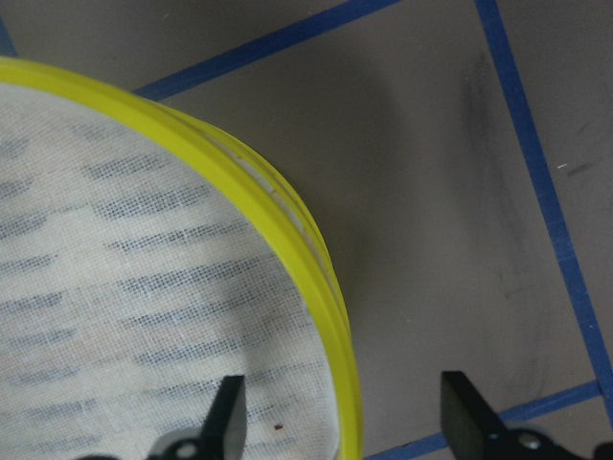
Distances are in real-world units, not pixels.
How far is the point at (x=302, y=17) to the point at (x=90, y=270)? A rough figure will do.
Around 159 millimeters.

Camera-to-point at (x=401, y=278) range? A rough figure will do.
I'd say 242 millimeters.

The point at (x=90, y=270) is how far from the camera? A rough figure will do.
156 millimeters.

